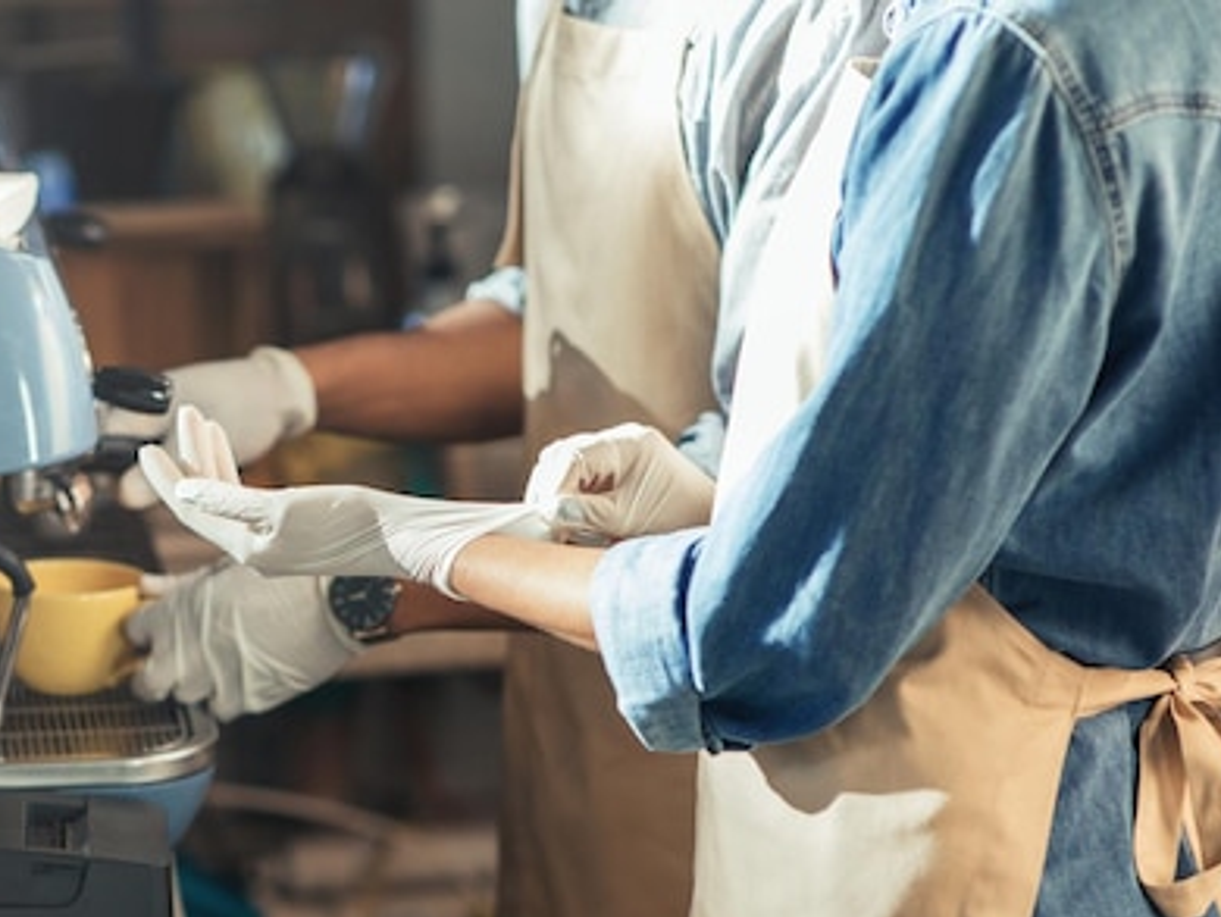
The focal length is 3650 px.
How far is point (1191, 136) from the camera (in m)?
1.894
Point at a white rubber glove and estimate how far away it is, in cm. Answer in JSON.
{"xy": [320, 517], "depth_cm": 214.8}
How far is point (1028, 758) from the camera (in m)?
2.042
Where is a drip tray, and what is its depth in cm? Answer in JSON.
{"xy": [32, 721], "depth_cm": 236.8}
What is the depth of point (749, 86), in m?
2.319
